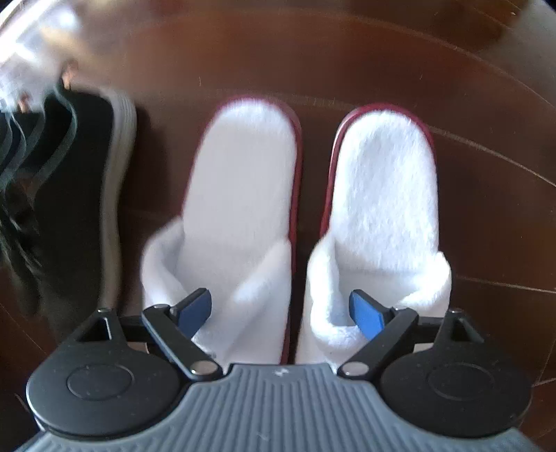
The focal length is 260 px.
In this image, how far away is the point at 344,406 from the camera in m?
0.044

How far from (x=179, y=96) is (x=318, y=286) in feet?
0.545

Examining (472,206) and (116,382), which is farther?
(472,206)

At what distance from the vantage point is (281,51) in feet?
0.499

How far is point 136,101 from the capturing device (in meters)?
0.170

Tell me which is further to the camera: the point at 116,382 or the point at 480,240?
the point at 480,240

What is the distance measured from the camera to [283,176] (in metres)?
0.158

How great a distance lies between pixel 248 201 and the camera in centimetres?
15.6

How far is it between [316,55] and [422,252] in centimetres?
14.9

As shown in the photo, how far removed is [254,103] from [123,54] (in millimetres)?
168

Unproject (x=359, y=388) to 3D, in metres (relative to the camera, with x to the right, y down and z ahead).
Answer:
(0.017, 0.034, 0.049)

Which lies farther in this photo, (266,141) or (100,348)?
(266,141)

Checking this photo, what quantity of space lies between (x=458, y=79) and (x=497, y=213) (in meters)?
0.108

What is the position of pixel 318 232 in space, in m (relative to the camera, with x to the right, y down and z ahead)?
(0.023, -0.002, 0.162)

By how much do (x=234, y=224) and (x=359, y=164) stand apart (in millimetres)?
81

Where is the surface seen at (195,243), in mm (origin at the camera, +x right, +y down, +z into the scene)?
(-51, 4, 147)

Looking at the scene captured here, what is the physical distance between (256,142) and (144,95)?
11.3 cm

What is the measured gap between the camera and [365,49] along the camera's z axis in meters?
0.146

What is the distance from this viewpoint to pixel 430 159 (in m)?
0.137

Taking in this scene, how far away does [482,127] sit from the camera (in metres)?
0.137

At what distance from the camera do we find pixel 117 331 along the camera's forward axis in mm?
66
